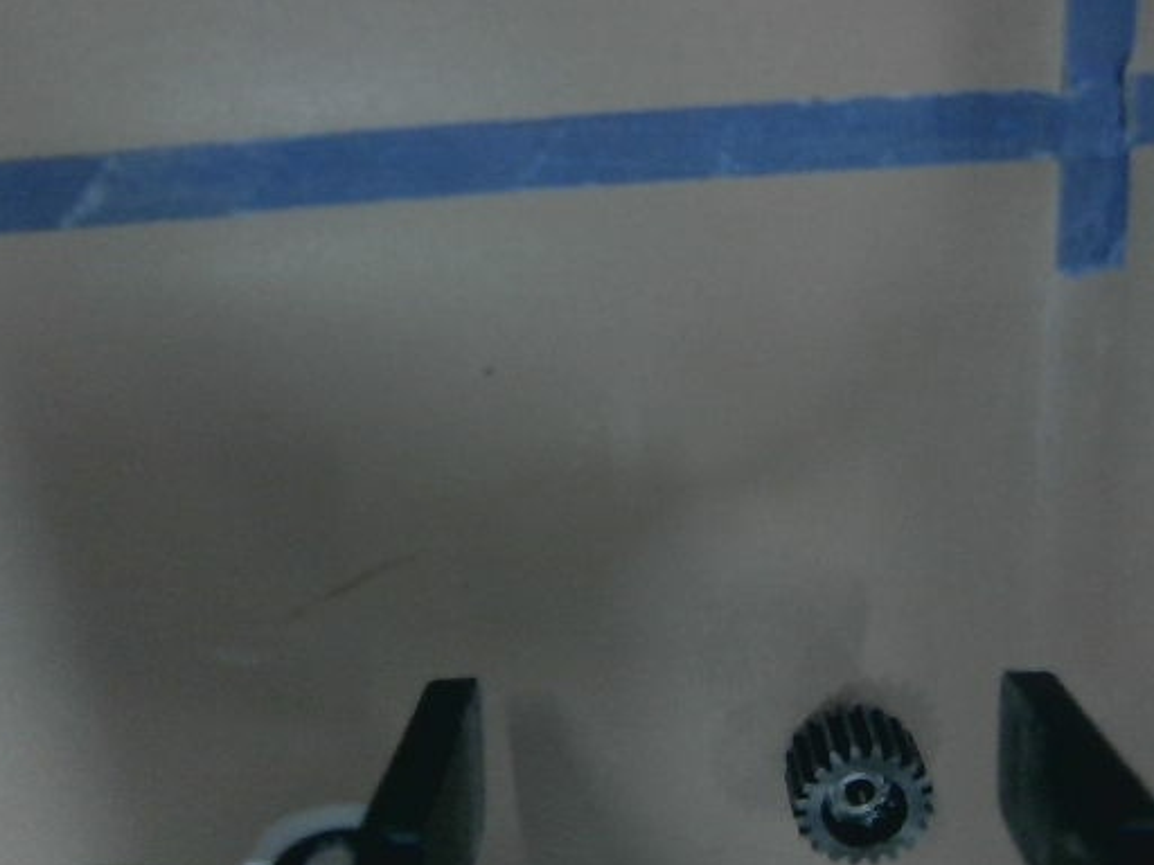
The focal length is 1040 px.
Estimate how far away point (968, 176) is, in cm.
14.8
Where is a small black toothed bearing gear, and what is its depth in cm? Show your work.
Location: (862, 796)
Edge pixels: (789, 799), (926, 769)
Size in pixels = sqrt((926 - 789)**2 + (799 - 769)**2) = 140 px
Actual size ~ 2.2 cm
Distance = focal length * actual size / size in pixels = 1040 * 2.2 / 140 = 16.3 cm
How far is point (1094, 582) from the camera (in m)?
0.164
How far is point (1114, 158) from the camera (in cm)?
14.8
